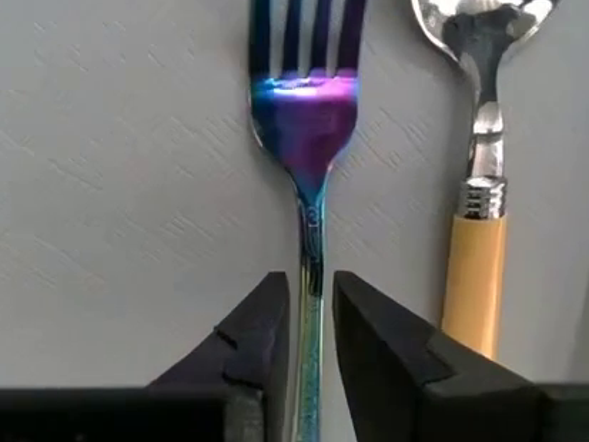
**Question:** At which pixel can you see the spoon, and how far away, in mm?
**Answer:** (x=477, y=167), 111 mm

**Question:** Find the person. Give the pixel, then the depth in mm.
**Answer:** No person in view.

